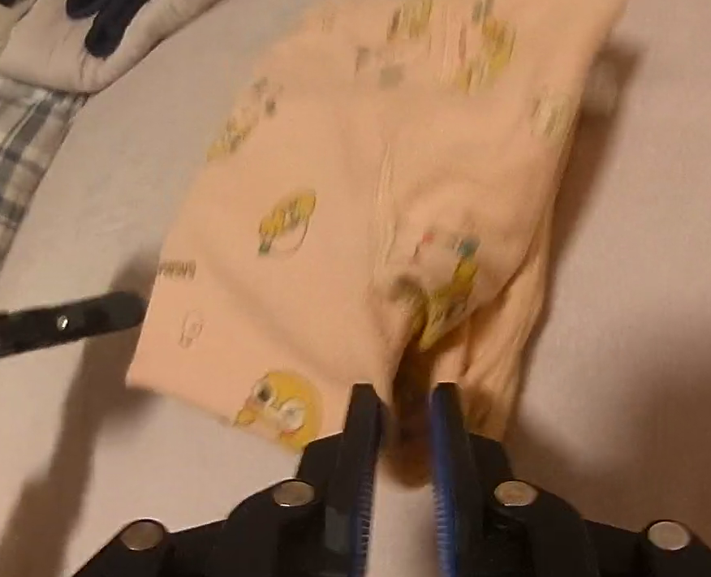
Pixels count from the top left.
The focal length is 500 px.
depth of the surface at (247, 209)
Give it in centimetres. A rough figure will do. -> It's 17 cm away.
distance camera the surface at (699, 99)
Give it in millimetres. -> The surface at (699, 99) sits about 128 mm away.
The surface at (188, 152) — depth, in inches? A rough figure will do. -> Looks like 14 in.
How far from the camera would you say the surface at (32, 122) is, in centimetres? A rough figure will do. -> It's about 73 cm away.
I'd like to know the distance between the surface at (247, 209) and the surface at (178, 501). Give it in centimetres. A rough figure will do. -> roughly 13 cm
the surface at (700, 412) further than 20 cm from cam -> No
